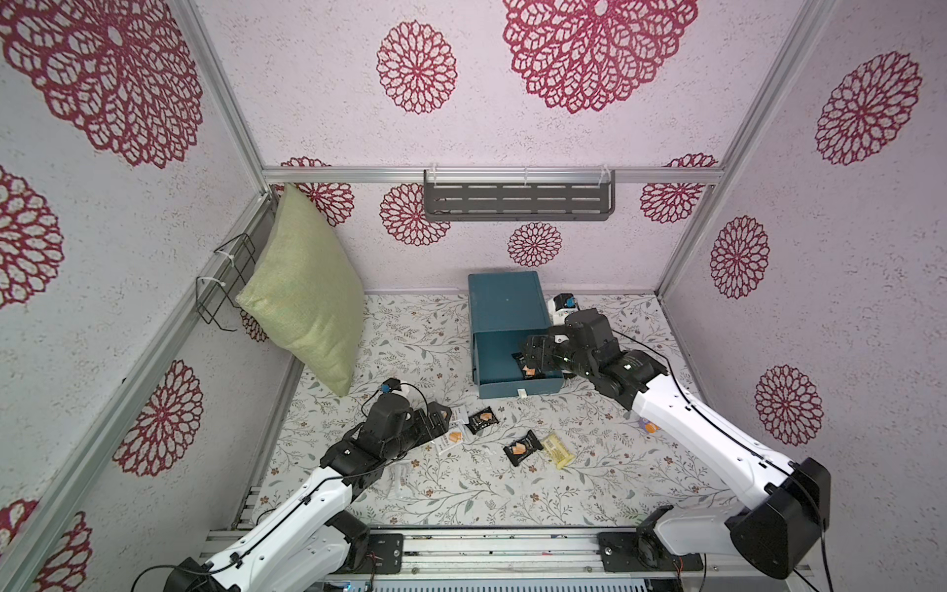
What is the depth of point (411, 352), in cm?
109.2
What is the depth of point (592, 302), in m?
1.231
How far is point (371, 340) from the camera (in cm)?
111.7
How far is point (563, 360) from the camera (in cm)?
67.3
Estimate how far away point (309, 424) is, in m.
0.946
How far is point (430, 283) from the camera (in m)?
1.265
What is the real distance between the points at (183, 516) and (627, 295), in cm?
130.0
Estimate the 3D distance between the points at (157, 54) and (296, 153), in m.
0.297
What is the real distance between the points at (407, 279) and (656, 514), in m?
0.944
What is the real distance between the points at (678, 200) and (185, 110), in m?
1.196
